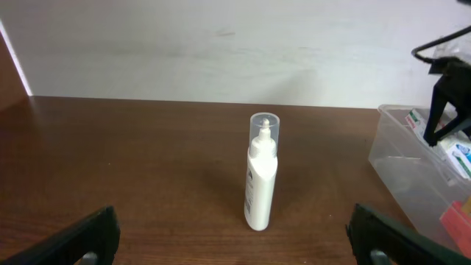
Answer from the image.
**What forward advance puts the fingertips level with the container at x=425, y=185? Reply in plain English.**
In the gripper's forward direction, the gap from the tips to the container at x=425, y=185 measures 155 mm.

**Report fingertip-to-bottle range. Reply in plain English.**
The bottle sits 153 mm from the gripper's fingertips.

**In which lateral direction, left or right, does the container at x=425, y=185 sit relative to the gripper? Reply in plain English.**
To line up with the container at x=425, y=185, the gripper must shift right.

